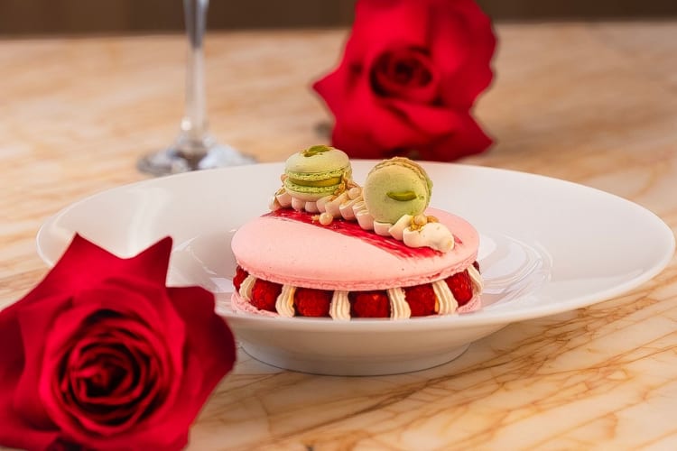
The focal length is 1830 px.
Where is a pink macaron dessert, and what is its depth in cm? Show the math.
Position in the image: (356, 245)
Edge pixels: (233, 240), (477, 253)
Size in pixels = √((477 - 233)² + (253 - 240)²) = 244 px
Actual size ≈ 9.3 cm
Depth = focal length · actual size / size in pixels = 1830 · 9.3 / 244 = 69.8 cm
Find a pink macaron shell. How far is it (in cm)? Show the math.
Position in the image: (345, 255)
Edge pixels: (233, 252), (475, 259)
Size in pixels = √((475 - 233)² + (259 - 252)²) = 242 px
Actual size ≈ 9.1 cm
Depth = focal length · actual size / size in pixels = 1830 · 9.1 / 242 = 68.8 cm
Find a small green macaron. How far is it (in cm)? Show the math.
Position in the image: (396, 189)
Edge pixels: (366, 203), (427, 176)
Size in pixels = √((427 - 366)² + (203 - 176)²) = 67 px
Actual size ≈ 2.5 cm
Depth = focal length · actual size / size in pixels = 1830 · 2.5 / 67 = 68.3 cm
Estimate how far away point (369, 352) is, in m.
0.650
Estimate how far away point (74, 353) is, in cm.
59.6
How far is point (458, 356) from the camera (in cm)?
70.5
